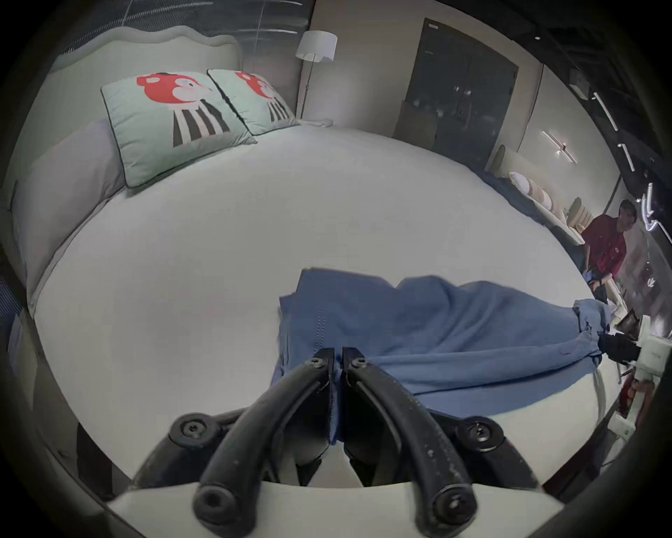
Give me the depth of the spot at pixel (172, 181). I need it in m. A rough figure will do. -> It's roughly 0.29 meters from the lens.
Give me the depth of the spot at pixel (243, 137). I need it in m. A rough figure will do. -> It's roughly 0.46 meters from the lens.
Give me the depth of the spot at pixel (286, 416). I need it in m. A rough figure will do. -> It's roughly 0.06 meters from the lens.
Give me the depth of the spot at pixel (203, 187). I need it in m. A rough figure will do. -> It's roughly 0.28 meters from the lens.
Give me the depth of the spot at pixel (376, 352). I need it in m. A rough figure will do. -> It's roughly 0.13 meters from the lens.
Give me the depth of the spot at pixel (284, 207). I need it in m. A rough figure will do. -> It's roughly 0.26 meters from the lens.
